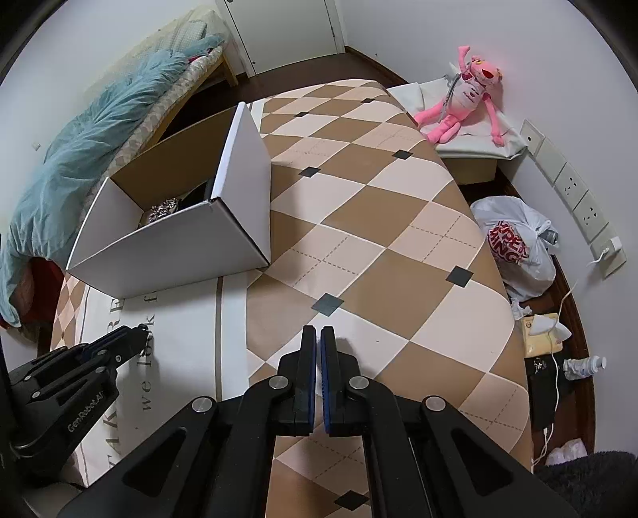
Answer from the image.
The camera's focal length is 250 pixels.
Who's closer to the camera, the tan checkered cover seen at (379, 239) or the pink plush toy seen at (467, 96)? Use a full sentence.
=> In this photo, of the tan checkered cover seen at (379, 239) and the pink plush toy seen at (467, 96), the one closer to the camera is the tan checkered cover.
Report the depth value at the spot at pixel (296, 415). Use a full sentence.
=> Judging by eye, the spot at pixel (296, 415) is 6.5 cm from the camera.
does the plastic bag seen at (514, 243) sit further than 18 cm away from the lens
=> yes
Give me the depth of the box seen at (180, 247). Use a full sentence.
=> The box seen at (180, 247) has a depth from the camera of 13.4 cm.
